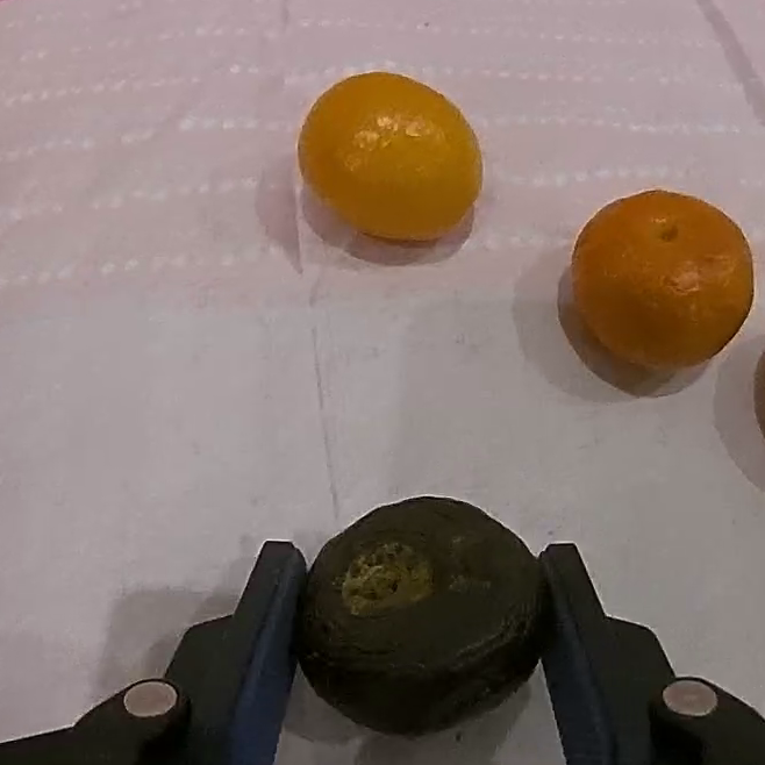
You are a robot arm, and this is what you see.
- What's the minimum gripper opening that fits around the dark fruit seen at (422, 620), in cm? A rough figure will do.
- 4 cm.
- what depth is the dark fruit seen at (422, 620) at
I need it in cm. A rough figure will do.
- 10 cm.
